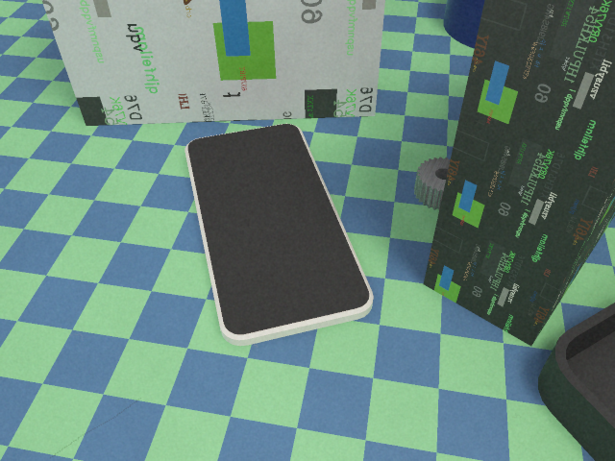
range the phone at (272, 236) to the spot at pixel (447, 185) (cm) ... 10.5
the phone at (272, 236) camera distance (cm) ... 31.6
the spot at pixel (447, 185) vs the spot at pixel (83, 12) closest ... spot at pixel (447, 185)
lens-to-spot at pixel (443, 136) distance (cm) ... 38.8
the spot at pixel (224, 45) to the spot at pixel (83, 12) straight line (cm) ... 8.4
